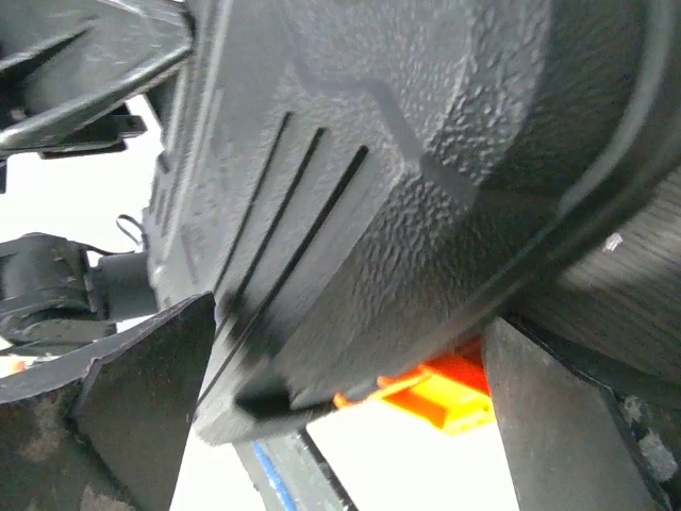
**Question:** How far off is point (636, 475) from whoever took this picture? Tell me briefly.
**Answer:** Looks like 6 centimeters.

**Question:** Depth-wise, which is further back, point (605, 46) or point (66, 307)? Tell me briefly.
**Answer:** Farther: point (66, 307)

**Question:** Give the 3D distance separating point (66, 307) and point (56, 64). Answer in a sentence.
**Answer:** I'd say 27 centimeters.

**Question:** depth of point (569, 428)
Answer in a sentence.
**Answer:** Its depth is about 8 centimeters.

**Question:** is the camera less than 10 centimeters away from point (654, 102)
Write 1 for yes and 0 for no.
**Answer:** 1

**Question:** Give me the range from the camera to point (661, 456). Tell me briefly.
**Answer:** About 6 centimeters from the camera.

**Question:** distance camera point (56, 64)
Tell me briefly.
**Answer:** Roughly 16 centimeters.

